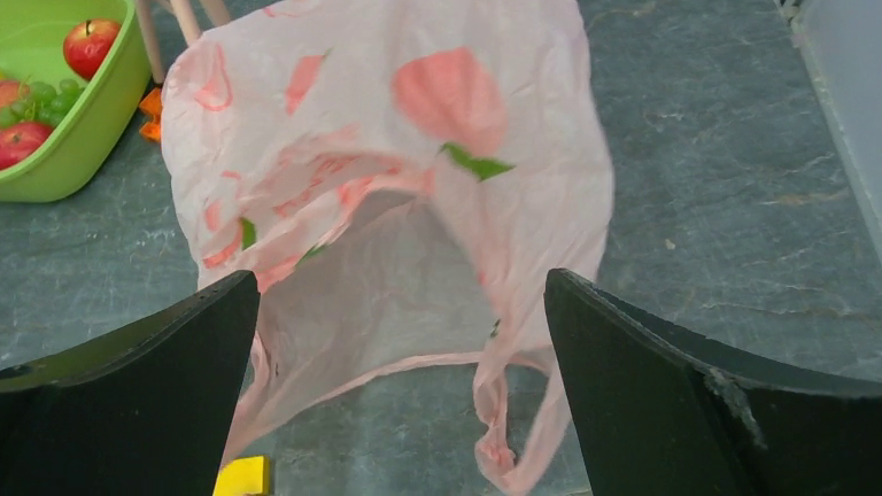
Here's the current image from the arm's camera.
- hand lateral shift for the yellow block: left 4 inches
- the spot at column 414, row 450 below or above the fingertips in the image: below
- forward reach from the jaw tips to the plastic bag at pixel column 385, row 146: 4 inches
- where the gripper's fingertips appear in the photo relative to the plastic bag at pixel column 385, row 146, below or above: below
